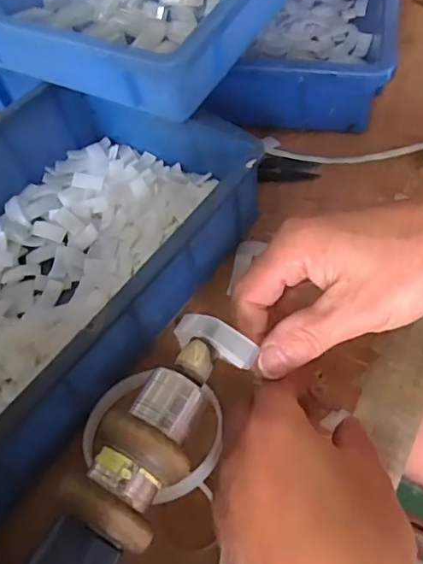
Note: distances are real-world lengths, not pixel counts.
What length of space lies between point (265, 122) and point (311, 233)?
0.249m

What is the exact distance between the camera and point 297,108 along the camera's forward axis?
0.445 metres

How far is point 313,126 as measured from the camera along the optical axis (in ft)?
1.515

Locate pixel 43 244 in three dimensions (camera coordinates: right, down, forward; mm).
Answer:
(-135, -30, 428)

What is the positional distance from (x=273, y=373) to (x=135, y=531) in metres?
0.096

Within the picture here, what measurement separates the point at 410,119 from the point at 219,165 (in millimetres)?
195

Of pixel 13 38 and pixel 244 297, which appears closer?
pixel 244 297

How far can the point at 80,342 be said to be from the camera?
0.293 metres

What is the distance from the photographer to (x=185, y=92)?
1.158 feet

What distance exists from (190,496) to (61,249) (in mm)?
207

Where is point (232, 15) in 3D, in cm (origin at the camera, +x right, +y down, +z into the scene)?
(1.4, -18.2, 34.7)

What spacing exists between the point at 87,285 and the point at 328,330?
197mm

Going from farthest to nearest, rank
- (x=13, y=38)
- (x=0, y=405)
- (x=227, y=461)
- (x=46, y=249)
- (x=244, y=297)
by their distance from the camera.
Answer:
(x=46, y=249) → (x=13, y=38) → (x=0, y=405) → (x=244, y=297) → (x=227, y=461)

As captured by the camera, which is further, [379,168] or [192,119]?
[379,168]

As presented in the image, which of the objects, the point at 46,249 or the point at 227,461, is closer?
the point at 227,461

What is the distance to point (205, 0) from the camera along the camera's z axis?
433mm

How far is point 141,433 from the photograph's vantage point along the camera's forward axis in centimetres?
21.8

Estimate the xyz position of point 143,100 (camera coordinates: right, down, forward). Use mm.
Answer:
(-48, -130, 369)

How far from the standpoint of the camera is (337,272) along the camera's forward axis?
0.254m

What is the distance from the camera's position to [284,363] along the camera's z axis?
26.6cm

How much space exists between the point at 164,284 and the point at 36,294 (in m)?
0.114

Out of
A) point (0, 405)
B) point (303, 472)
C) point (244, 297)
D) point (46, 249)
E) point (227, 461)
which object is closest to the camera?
point (303, 472)

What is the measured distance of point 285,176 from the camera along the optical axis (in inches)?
17.53
